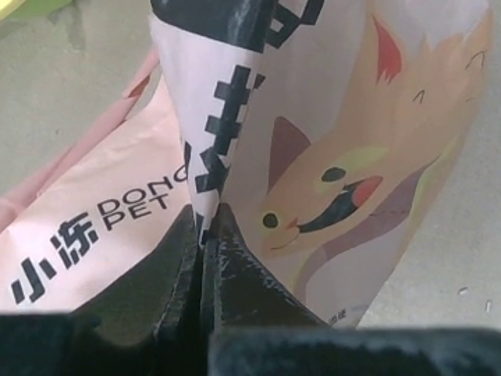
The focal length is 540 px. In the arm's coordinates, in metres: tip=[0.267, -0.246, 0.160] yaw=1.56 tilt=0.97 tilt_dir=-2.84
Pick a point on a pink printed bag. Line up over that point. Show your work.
Pink printed bag: pixel (341, 50)
Going straight down, the gripper lands at: (331, 191)
Gap right in the image ≈ 0.038 m
Gap up in the image ≈ 0.041 m
Image right, in the arm's axes = (cos(yaw), sin(yaw)) = (cos(1.56), sin(1.56)) = (0.011, 1.000)
Image up, in the arm's axes = (-sin(yaw), cos(yaw)) = (-1.000, 0.011)
Move = gap right × image right + gap up × image up = 0.038 × (0.011, 1.000) + 0.041 × (-1.000, 0.011) = (-0.041, 0.038) m
Goal = tip + move = (0.267, -0.246) + (-0.041, 0.038) = (0.226, -0.208) m
Distance to move = √((-0.041)² + 0.038²) = 0.056 m
Lined up already (within 0.02 m)? 0.056 ≥ 0.02, so no
